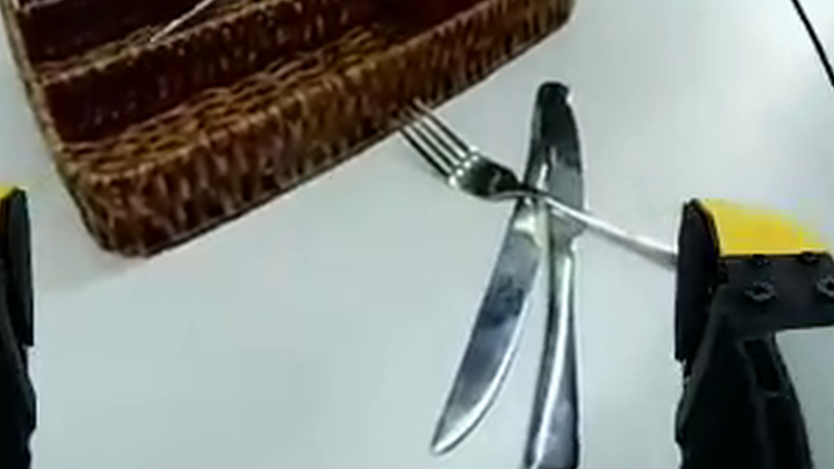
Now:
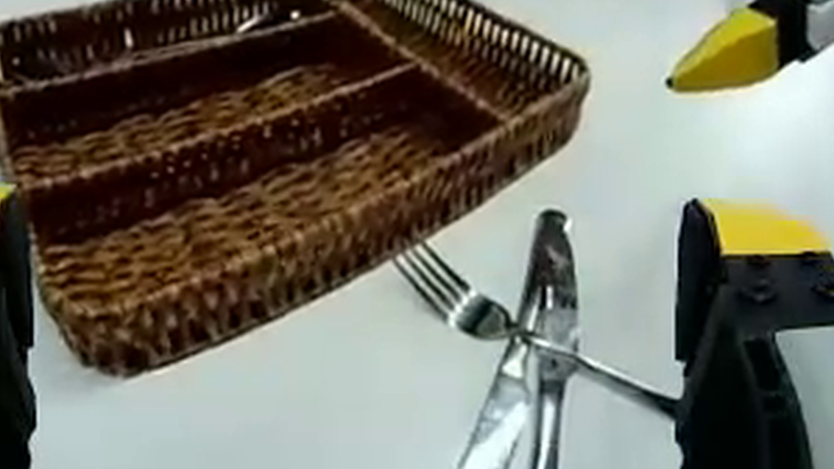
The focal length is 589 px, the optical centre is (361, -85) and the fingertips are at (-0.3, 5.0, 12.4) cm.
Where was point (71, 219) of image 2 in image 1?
[89, 116]
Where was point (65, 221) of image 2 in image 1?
[83, 118]
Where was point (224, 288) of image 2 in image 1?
[233, 153]
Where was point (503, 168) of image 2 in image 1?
[501, 43]
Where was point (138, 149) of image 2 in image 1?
[149, 41]
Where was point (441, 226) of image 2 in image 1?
[445, 99]
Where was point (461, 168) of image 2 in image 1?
[457, 37]
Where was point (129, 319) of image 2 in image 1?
[143, 184]
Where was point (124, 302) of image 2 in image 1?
[137, 167]
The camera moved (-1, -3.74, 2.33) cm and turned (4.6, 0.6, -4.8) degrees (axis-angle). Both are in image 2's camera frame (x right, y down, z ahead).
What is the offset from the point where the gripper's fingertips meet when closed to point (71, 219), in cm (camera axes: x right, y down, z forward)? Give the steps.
Match in image 1: (89, 116)
Lens distortion: too large to triangulate
Depth: about 23.9 cm
Right of the camera: about -14.5 cm
Down from the camera: about 15.1 cm
From the fingertips = (right, down, depth) - fingertips = (-14.5, 15.1, 23.9) - (-0.3, 5.0, 12.4) = (-14.2, 10.1, 11.5) cm
Between the fingers? no
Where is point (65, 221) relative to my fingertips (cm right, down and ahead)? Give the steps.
Match in image 1: (83, 118)
Lens distortion: too large to triangulate
Depth: about 23.7 cm
Right of the camera: about -14.7 cm
Down from the camera: about 15.2 cm
From the fingertips = (right, down, depth) - fingertips = (-14.7, 15.2, 23.7) - (-0.3, 5.0, 12.4) = (-14.4, 10.2, 11.3) cm
Between the fingers? no
